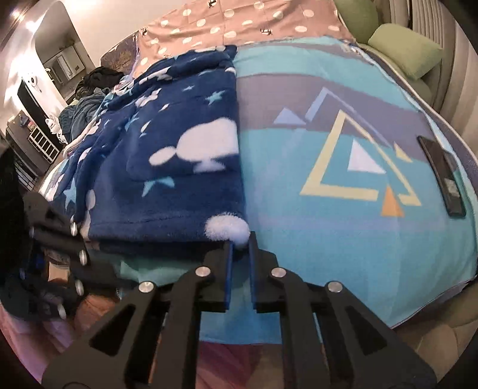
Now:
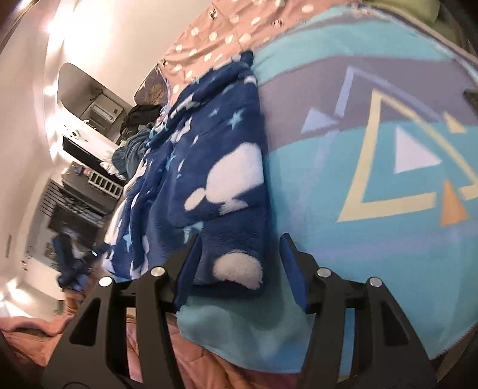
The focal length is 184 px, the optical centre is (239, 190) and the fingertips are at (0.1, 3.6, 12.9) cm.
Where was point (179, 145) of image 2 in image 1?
[143, 109]
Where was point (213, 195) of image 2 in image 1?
[186, 154]
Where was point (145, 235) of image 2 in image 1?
[91, 190]
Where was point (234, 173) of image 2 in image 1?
[211, 139]
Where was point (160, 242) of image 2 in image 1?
[114, 196]
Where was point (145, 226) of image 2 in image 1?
[93, 180]
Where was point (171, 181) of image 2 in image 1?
[130, 139]
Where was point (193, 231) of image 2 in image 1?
[158, 185]
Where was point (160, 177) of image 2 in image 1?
[117, 135]
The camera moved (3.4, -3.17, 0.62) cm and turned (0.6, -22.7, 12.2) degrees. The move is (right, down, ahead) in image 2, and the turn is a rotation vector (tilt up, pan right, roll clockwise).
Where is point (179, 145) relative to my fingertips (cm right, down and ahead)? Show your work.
In image 1: (143, 109)
Lens distortion: too large to triangulate
Depth by eye ≈ 32.2 cm
Right of the camera ≈ -11.1 cm
Down from the camera ≈ -8.3 cm
Offset = (right, down, depth) - fingertips = (-11.1, -8.3, 32.2) - (0.1, 3.6, 12.9) = (-11.2, -11.9, 19.3) cm
Would the fingertips close on that exact spot? no
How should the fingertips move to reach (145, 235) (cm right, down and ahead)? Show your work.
In image 1: (91, 190)
Lens distortion: too large to triangulate
Depth by eye ≈ 23.8 cm
Right of the camera ≈ -13.7 cm
Down from the camera ≈ 6.6 cm
Offset = (right, down, depth) - fingertips = (-13.7, 6.6, 23.8) - (0.1, 3.6, 12.9) = (-13.8, 3.0, 10.9) cm
Would the fingertips close on that exact spot? no
